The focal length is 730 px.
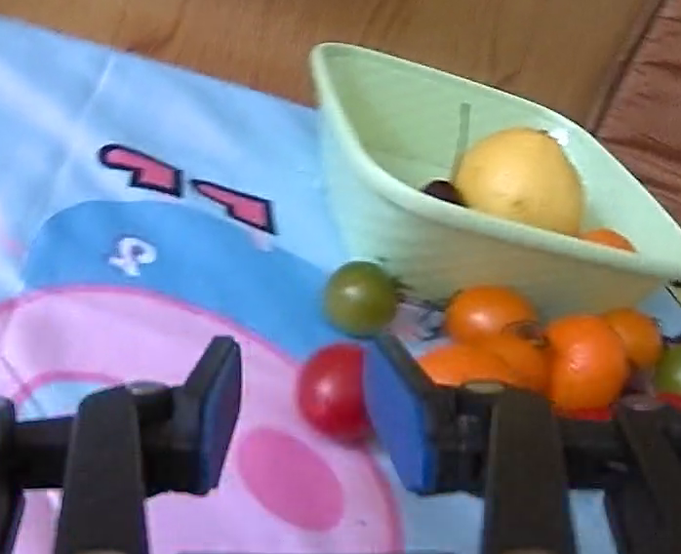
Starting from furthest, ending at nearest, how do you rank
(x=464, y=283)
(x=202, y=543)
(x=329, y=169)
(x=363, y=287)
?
(x=329, y=169)
(x=464, y=283)
(x=363, y=287)
(x=202, y=543)

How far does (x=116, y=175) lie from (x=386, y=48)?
0.798 feet

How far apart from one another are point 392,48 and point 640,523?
0.426 meters

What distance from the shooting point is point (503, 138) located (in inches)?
12.70

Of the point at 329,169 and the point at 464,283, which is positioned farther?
the point at 329,169

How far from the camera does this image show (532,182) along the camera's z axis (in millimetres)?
310

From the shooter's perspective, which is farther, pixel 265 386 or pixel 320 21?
pixel 320 21

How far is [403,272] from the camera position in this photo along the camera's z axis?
27.9 centimetres

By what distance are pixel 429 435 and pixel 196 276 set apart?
0.159 metres

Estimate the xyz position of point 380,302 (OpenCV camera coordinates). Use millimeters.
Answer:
(14, 9, 256)

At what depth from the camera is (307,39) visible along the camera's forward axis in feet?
1.475

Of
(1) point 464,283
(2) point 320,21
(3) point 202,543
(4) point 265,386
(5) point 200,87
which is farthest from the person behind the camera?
(2) point 320,21

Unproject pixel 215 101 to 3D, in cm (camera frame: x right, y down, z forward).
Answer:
(-6.7, -9.3, 37.6)

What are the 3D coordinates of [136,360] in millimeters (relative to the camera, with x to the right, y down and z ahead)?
(-62, 26, 215)

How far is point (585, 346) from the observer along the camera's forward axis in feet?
0.825

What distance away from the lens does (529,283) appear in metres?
0.279

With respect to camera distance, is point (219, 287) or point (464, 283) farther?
point (464, 283)

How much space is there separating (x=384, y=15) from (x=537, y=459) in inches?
16.17

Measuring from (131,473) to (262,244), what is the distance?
0.207m

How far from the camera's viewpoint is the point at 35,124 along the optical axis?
292mm

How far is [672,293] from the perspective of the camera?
15.41 inches

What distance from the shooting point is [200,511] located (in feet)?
0.598

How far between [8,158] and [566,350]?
0.226m
